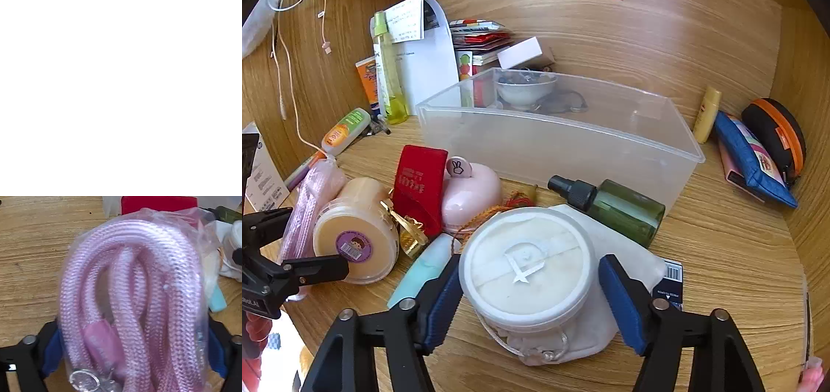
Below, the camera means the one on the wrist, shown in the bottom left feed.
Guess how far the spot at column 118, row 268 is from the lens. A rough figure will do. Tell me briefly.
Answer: 87 mm, roughly.
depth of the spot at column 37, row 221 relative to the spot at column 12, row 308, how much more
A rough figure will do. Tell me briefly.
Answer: Around 50 mm, I think.
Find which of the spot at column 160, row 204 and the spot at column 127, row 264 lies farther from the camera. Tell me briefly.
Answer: The spot at column 160, row 204 sits farther back.
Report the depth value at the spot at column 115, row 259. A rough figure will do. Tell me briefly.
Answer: About 89 mm.
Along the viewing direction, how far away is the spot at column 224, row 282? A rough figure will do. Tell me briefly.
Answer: The camera is 169 mm from the spot at column 224, row 282.
